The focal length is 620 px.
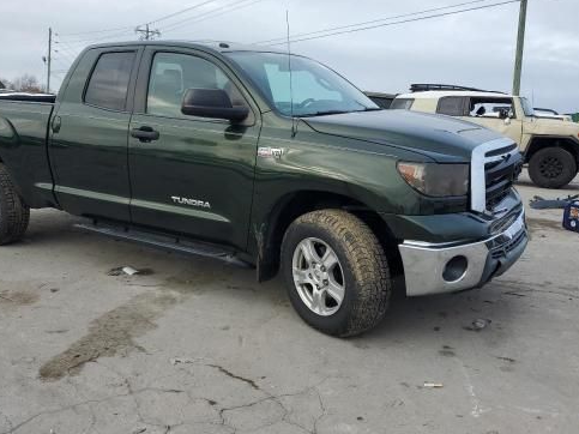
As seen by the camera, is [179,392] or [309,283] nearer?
[179,392]

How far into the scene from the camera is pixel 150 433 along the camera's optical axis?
109 inches

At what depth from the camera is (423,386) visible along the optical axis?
3364mm

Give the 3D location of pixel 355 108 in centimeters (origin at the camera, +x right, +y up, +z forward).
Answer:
(50, 83, 476)

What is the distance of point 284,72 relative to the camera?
468cm

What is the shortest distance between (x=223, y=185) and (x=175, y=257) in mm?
1653

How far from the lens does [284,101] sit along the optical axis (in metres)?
4.30

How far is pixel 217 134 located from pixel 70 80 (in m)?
1.74

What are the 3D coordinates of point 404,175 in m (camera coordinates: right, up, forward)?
(0.66, 0.24, 3.61)

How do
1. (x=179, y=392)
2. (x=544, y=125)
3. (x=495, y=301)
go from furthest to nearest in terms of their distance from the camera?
1. (x=544, y=125)
2. (x=495, y=301)
3. (x=179, y=392)

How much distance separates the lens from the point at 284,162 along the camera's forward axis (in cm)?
395

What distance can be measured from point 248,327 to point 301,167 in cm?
110

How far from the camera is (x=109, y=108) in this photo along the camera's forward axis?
16.0 ft

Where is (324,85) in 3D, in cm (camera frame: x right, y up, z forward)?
(27, 103, 491)

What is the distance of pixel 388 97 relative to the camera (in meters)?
17.5

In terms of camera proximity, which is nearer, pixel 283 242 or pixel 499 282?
pixel 283 242

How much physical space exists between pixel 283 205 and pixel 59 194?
2226 mm

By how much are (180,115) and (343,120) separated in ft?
4.04

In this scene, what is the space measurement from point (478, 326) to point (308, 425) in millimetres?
1742

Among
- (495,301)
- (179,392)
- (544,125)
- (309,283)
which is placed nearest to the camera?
(179,392)

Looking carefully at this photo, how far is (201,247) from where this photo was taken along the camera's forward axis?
452 centimetres

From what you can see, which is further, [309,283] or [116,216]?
[116,216]

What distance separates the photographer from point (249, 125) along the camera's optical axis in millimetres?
4140
